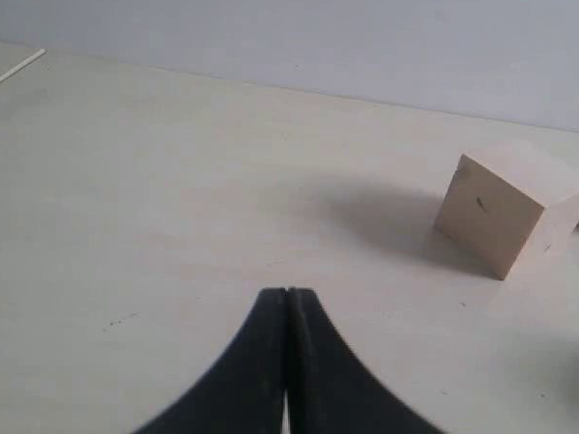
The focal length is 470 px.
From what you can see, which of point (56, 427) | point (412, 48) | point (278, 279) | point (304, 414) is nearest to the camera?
point (304, 414)

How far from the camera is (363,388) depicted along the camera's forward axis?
76mm

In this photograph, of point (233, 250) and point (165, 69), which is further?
point (165, 69)

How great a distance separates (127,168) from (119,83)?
19.9cm

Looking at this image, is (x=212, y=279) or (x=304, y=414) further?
(x=212, y=279)

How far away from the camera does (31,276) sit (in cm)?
33.8

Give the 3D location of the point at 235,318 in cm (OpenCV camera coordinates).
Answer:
(-3.7, 7.0, 33.2)

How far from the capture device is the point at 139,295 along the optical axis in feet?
1.107

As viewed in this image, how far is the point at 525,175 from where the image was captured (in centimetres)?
38.3

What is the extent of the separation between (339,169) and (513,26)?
293 millimetres

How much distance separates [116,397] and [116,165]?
0.807ft

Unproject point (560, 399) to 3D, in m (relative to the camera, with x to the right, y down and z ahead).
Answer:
(0.176, 0.118, 0.319)

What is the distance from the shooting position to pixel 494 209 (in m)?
0.390

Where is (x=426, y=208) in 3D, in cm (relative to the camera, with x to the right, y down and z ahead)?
(13.5, -0.9, 47.0)

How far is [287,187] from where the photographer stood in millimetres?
467

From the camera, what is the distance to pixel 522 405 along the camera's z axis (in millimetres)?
311

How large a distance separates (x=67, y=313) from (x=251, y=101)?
0.372 m

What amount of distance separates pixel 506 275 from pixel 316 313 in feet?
1.130

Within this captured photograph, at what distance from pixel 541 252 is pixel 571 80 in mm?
317

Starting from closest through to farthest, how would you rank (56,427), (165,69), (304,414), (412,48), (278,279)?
(304,414), (56,427), (278,279), (412,48), (165,69)

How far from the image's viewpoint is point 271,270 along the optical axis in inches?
14.70

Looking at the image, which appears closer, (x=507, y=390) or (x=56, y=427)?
(x=56, y=427)

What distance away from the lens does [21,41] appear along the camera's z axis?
653mm
